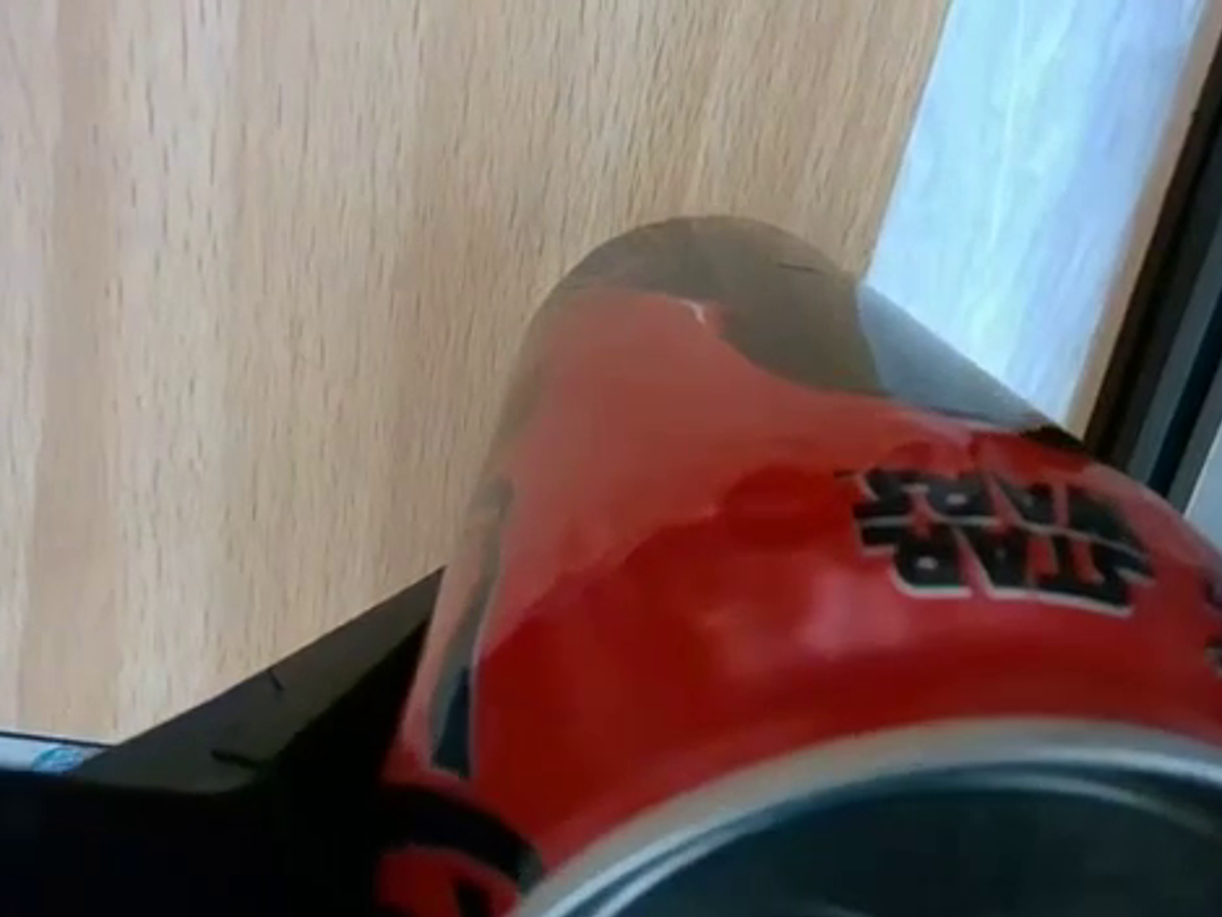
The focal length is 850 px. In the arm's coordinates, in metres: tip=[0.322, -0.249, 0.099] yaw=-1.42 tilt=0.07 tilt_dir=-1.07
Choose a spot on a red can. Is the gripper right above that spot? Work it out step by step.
Red can: pixel (848, 626)
Where the gripper would land: (701, 481)
Gap right in the picture: about -0.003 m
Gap up in the picture: about 0.028 m (as if seen from straight overhead; perspective puts the point's pixel below the landing spot)
Picture right, in the arm's axes = (cos(yaw), sin(yaw)) = (cos(-1.42), sin(-1.42)) = (0.150, -0.989)
Picture up, in the arm's axes = (-sin(yaw), cos(yaw)) = (0.989, 0.150)
Move = gap right * picture right + gap up * picture up = -0.003 * (0.150, -0.989) + 0.028 * (0.989, 0.150) = (0.027, 0.007) m
Goal = tip + move = (0.322, -0.249) + (0.027, 0.007) = (0.349, -0.242) m
Length of the move = sqrt(0.027^2 + 0.007^2) = 0.028 m
Lined up (within 0.02 m)? 0.028 >= 0.02, so no
